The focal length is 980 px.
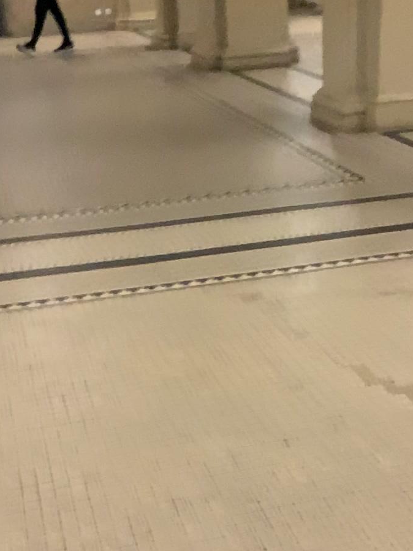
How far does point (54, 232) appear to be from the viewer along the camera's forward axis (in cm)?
503

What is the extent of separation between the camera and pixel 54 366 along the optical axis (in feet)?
11.8

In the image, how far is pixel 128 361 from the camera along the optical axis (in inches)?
142

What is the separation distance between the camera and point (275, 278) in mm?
4383

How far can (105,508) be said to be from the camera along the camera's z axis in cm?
266

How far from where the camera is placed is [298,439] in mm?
2973

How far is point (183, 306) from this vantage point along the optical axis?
13.5ft

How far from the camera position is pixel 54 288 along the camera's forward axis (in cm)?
441

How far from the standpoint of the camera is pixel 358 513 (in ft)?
8.48
